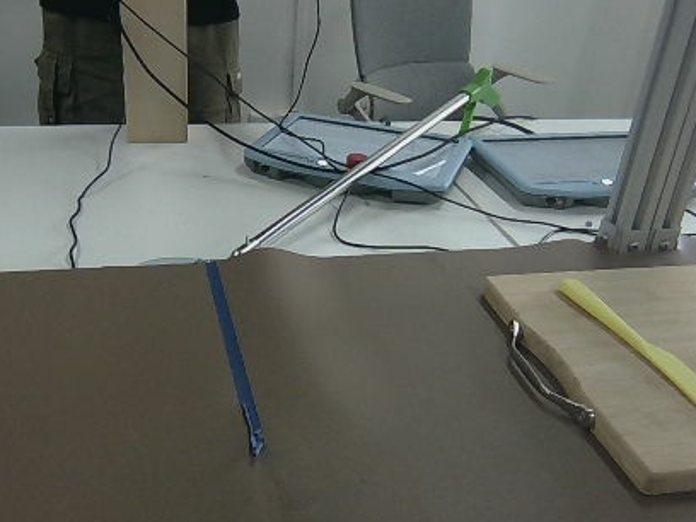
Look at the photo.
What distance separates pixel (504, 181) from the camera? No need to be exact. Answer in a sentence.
Pixel (504, 181) lies at roughly 1.16m from the camera.
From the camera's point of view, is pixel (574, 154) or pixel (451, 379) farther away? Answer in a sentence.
Out of pixel (451, 379) and pixel (574, 154), the one further from the camera is pixel (574, 154).
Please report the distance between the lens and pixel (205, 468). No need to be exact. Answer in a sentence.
Looking through the camera, pixel (205, 468) is about 0.45m away.
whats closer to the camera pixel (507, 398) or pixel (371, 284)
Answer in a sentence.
The nearer to the camera, of pixel (507, 398) and pixel (371, 284), is pixel (507, 398).
